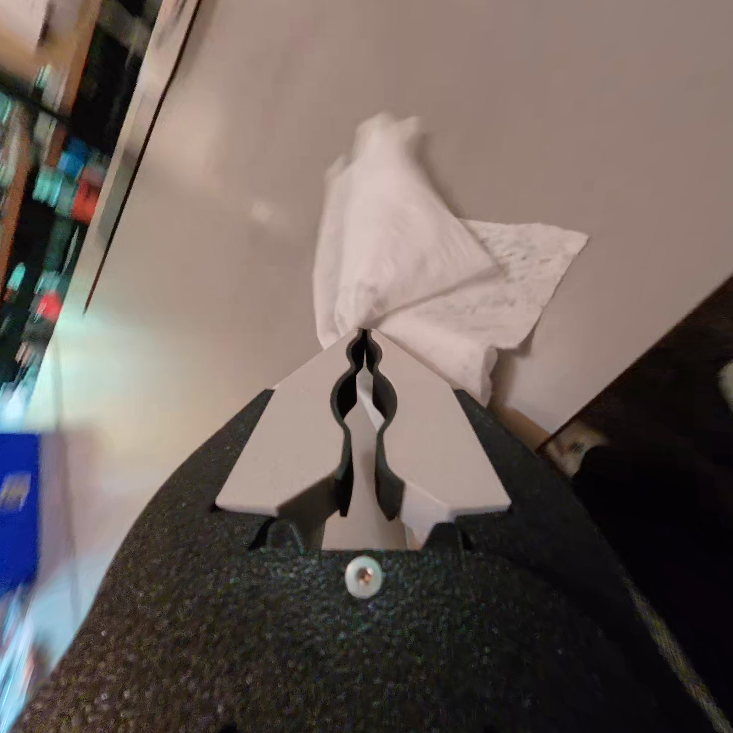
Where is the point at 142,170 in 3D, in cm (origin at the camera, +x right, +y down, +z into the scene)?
(-30.9, -27.0, 42.4)

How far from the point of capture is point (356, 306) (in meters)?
0.144

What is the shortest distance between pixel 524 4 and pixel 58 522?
733 millimetres

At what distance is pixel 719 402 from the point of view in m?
0.216

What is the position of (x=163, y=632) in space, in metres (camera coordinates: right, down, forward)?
(-0.029, 0.038, 0.044)

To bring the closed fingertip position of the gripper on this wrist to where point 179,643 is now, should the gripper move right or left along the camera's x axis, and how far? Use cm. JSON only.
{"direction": "left", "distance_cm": 2.6}

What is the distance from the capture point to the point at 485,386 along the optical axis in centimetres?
11.4

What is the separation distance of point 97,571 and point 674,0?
0.584m

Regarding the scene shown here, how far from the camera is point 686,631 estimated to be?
17.3cm

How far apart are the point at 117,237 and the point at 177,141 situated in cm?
19.4

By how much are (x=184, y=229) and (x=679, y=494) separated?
1.401 feet

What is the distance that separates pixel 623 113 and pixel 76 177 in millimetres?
2199

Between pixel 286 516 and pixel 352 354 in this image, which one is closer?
pixel 286 516

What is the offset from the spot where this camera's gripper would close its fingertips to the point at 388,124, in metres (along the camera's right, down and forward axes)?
(0.012, -0.113, 0.009)

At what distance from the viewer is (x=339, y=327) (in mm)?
156

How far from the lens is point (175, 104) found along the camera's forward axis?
378 mm

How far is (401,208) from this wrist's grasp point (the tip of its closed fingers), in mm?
62

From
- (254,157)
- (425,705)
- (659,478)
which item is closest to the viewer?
(425,705)

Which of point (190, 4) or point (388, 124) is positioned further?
point (190, 4)

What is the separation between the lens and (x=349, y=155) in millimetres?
180

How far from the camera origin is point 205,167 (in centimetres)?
30.1

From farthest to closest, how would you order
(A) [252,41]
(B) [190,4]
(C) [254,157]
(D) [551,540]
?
(B) [190,4] → (A) [252,41] → (C) [254,157] → (D) [551,540]

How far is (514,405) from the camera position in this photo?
0.111 meters

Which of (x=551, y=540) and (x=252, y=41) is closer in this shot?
(x=551, y=540)

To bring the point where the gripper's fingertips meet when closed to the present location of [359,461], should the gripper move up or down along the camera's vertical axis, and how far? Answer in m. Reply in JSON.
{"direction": "down", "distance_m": 0.061}

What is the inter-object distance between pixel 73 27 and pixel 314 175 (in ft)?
1.211

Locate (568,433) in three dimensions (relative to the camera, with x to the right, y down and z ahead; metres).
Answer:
(0.069, 0.023, 0.105)
